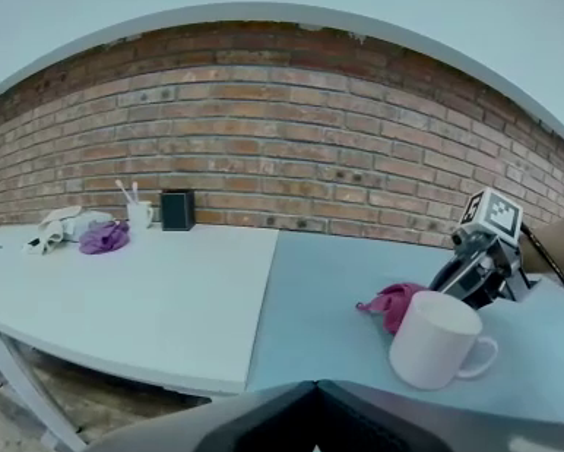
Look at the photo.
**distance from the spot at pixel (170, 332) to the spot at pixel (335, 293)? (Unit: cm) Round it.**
The distance of the spot at pixel (170, 332) from the spot at pixel (335, 293) is about 28 centimeters.

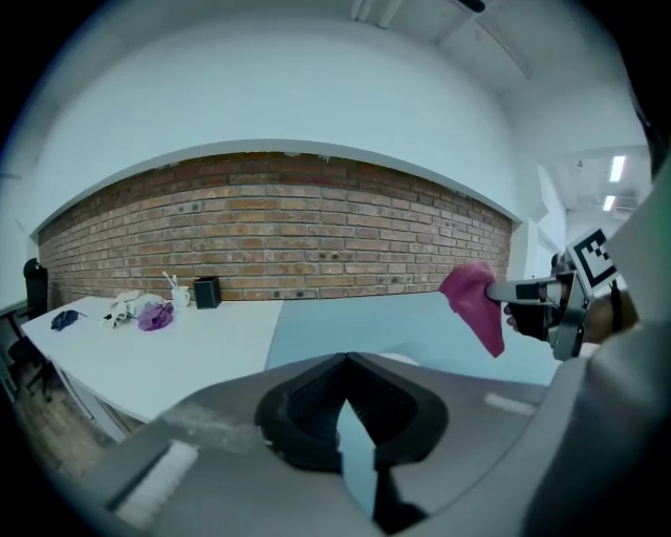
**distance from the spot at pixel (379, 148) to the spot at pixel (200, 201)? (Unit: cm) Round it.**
The distance of the spot at pixel (379, 148) from the spot at pixel (200, 201) is about 79 centimeters.

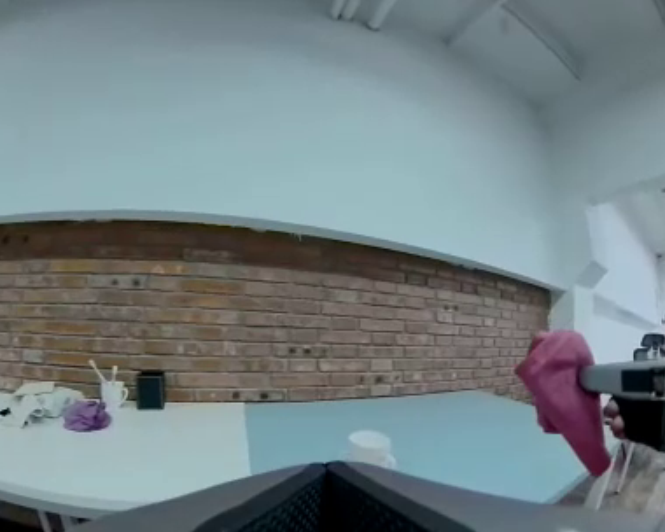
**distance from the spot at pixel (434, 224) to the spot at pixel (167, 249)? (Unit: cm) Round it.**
The distance of the spot at pixel (434, 224) from the spot at pixel (167, 249) is about 106 centimeters.

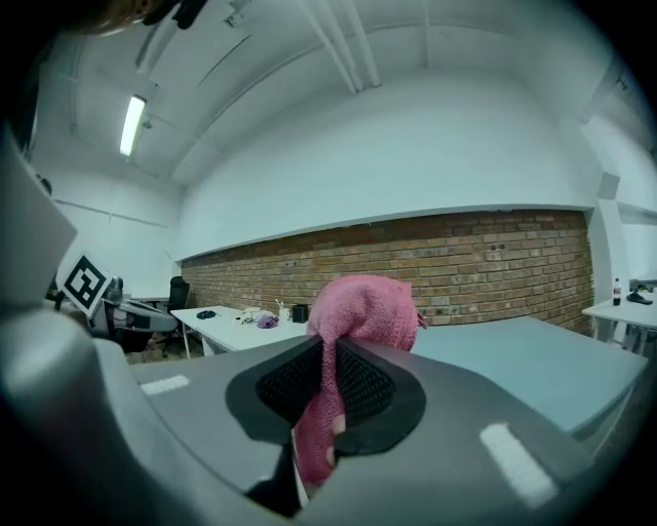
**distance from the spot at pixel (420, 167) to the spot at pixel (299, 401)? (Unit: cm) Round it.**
The distance of the spot at pixel (420, 167) from the spot at pixel (299, 401) is about 104 centimeters.

